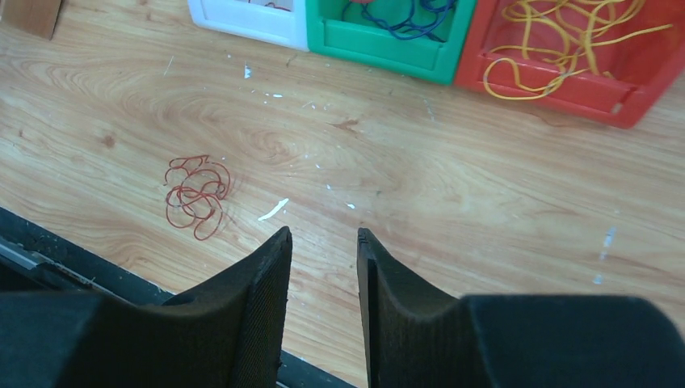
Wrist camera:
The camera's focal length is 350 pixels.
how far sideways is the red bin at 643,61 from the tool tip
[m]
right: 0.198 m
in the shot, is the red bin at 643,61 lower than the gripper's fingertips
no
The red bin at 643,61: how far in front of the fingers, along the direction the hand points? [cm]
12.4 cm
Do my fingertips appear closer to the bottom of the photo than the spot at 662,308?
no
